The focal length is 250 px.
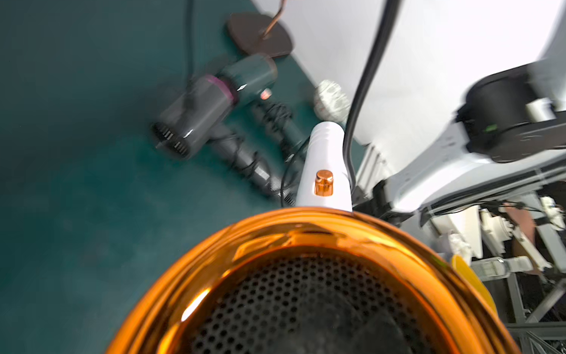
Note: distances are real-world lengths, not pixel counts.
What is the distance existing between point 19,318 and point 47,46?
11.81 inches

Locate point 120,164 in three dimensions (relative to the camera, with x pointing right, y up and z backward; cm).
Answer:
(-20.9, 1.7, -35.7)

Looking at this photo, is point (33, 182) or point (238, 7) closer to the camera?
point (33, 182)

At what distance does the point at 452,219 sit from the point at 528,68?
0.683m

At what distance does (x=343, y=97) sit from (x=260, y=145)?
32.4 cm

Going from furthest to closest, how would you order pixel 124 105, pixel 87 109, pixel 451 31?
pixel 451 31 > pixel 124 105 > pixel 87 109

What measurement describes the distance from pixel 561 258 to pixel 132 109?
100.0cm

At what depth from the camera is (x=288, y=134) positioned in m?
0.519

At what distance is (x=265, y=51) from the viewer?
61.1 centimetres

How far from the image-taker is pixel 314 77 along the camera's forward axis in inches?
30.63

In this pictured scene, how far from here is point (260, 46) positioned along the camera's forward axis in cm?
60.5

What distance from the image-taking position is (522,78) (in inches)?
10.94

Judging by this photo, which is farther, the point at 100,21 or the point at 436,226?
the point at 436,226

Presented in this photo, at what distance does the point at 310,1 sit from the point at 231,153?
0.510 meters

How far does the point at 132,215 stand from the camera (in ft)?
1.132

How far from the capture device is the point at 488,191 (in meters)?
0.680

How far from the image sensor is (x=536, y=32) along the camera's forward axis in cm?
47.6

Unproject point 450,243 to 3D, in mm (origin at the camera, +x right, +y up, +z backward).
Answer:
(534, -196, -768)

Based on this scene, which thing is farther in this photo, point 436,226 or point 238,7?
point 436,226

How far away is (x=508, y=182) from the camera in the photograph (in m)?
0.643

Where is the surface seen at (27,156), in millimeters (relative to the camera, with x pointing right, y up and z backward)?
(-274, 23, -307)

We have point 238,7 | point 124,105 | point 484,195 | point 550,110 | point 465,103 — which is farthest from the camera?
point 484,195

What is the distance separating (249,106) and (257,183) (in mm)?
167
